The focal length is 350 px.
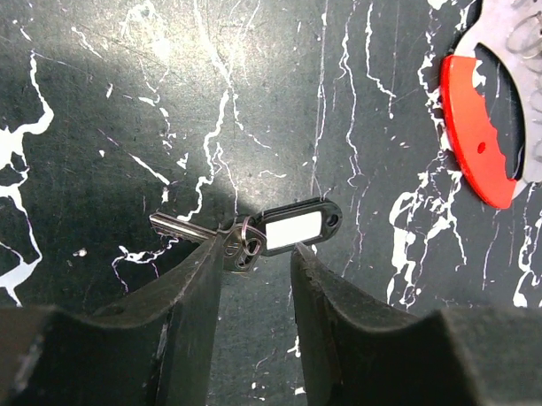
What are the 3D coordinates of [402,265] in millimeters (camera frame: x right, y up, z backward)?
(80, -38, -213)

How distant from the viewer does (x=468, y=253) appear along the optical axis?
0.24 metres

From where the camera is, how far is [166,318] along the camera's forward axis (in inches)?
2.56

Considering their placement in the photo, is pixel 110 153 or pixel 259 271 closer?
pixel 110 153

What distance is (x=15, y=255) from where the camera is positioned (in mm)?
119

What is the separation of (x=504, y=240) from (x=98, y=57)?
277 millimetres

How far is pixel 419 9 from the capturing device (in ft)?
0.54

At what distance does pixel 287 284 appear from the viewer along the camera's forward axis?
0.18 m

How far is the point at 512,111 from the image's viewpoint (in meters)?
0.21

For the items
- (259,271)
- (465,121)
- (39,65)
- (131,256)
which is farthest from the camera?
(465,121)

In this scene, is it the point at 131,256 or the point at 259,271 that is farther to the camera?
the point at 259,271

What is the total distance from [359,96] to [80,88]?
4.60 inches

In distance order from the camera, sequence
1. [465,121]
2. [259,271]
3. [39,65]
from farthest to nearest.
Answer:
1. [465,121]
2. [259,271]
3. [39,65]

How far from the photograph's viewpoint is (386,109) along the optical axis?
0.17 metres

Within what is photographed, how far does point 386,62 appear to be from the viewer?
0.539 ft

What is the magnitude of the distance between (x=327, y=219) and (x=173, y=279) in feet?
0.32

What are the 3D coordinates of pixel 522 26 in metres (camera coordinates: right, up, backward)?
(0.140, 0.098, -0.195)

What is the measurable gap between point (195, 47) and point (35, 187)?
0.07 m

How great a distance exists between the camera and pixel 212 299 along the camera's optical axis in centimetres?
11.6

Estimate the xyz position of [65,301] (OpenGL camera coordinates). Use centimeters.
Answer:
(-8.0, -3.8, -13.2)

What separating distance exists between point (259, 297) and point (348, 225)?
5.9cm

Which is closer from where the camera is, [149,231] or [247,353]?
[149,231]

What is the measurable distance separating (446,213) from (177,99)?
0.17 meters
